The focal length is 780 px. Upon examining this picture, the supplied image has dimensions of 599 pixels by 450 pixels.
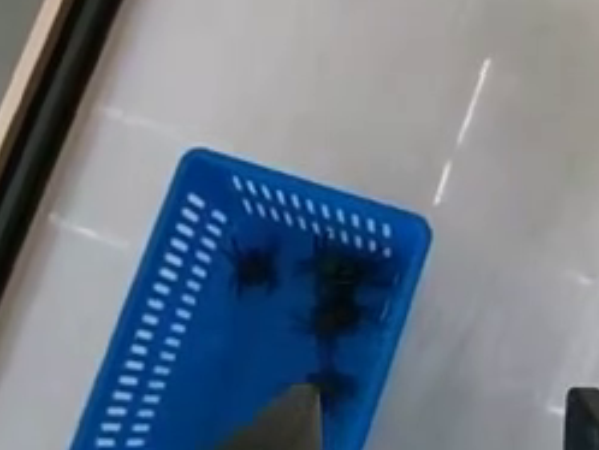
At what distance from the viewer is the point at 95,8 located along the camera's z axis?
0.42 m

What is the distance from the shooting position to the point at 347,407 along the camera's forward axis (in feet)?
1.17

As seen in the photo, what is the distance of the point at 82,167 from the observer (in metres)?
0.42

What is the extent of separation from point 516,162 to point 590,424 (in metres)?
0.30

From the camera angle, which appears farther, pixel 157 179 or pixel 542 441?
pixel 157 179

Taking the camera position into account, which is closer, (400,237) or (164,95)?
(400,237)

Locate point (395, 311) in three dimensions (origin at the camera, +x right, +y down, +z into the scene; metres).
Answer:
(0.040, 0.036, 0.315)

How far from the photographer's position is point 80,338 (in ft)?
1.30

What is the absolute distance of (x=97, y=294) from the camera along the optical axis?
39.9cm

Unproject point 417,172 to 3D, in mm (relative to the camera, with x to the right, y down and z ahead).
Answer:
(59, -25, 383)

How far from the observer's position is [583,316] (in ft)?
1.15

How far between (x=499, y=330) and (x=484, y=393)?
30 mm

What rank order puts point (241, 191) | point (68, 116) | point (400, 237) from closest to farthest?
point (400, 237)
point (241, 191)
point (68, 116)

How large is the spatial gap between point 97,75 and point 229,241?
0.12m

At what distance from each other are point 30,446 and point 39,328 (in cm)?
5.8

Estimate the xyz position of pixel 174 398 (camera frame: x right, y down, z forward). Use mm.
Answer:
(-59, 83, 373)

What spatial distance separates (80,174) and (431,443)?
0.733 feet

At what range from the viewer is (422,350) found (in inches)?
14.29

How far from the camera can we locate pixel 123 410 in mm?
348

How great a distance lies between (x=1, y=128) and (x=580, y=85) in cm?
29.4

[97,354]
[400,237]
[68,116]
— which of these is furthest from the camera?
[68,116]

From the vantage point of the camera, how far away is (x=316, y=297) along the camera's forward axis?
0.37 m

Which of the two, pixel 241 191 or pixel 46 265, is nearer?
pixel 241 191
